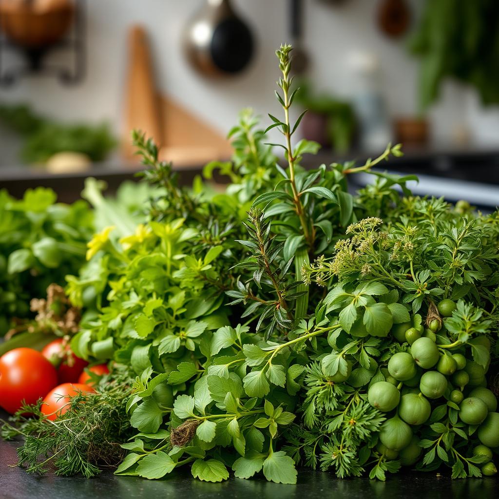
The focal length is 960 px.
[INFO] camera range to the green stem near (x=291, y=170): 32.7 inches
[INFO] camera-to-red tomato near (x=62, y=398) distance: 36.5 inches
[INFO] the green unripe tomato near (x=395, y=433) depth value: 29.8 inches
[INFO] range to point (x=199, y=335): 33.2 inches
[INFO] point (x=288, y=416) distance from viewpoint: 31.1 inches
[INFO] point (x=489, y=409) observed depth: 30.6 inches
[INFO] point (x=416, y=397) z distance from camera: 29.9 inches
